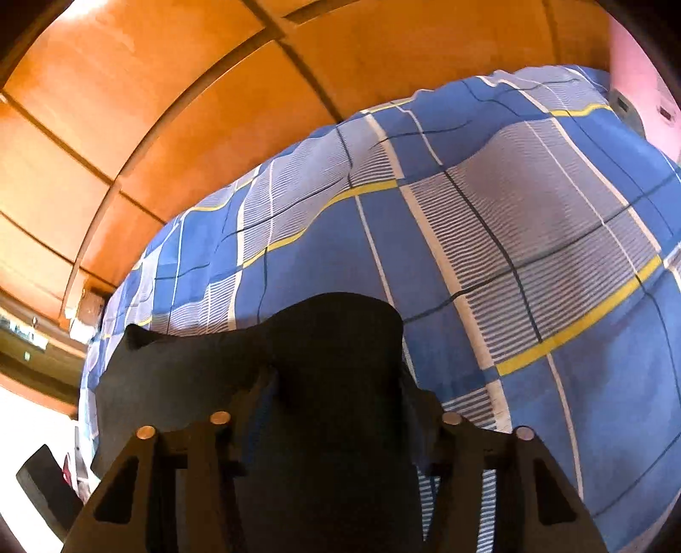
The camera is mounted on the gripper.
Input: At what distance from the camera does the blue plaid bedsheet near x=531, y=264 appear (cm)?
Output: 12.1 cm
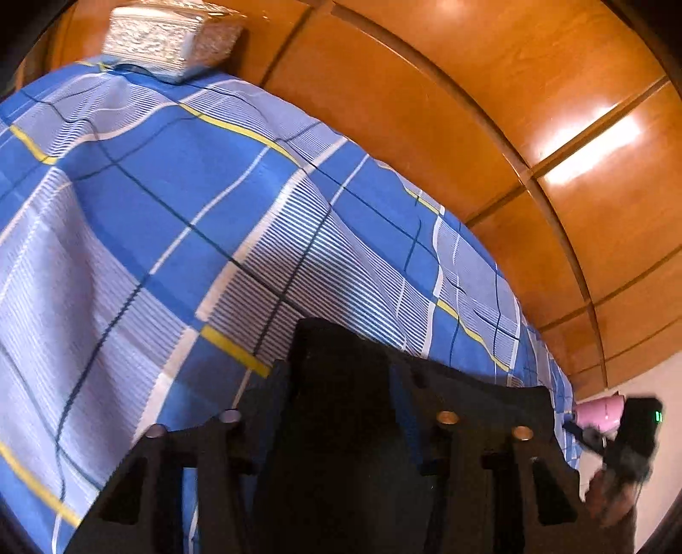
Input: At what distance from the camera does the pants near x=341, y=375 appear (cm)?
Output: 15.2 cm
